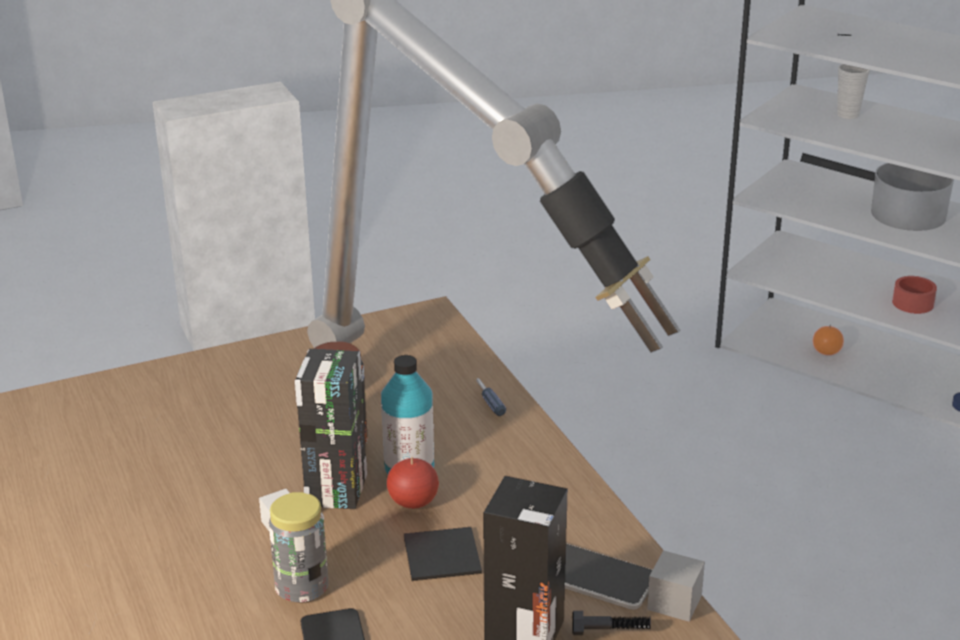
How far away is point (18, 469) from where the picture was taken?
1.985m

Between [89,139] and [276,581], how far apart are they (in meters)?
3.288

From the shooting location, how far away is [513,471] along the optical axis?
1973mm

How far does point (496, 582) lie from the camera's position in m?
1.627

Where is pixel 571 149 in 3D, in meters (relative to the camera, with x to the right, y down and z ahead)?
(0.288, -0.537, 4.644)

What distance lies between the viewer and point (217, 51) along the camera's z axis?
4780 millimetres

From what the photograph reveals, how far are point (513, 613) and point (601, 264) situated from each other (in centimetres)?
41.1

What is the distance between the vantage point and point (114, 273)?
395.3 cm

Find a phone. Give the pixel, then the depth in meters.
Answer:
(606, 577), 1.771 meters

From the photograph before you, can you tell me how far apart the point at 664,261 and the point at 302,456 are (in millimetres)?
2264

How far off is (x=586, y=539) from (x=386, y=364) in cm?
50.0

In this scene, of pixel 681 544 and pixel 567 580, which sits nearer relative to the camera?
pixel 567 580

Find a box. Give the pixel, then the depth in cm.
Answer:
(524, 560), 159.7 cm

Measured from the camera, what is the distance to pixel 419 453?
1.938 meters

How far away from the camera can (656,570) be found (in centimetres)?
171.6

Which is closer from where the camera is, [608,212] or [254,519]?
[608,212]

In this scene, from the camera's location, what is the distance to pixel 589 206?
1.695 meters

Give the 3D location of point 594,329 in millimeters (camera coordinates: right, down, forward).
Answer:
(286, 24, 3679)

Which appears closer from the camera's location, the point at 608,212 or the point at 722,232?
the point at 608,212
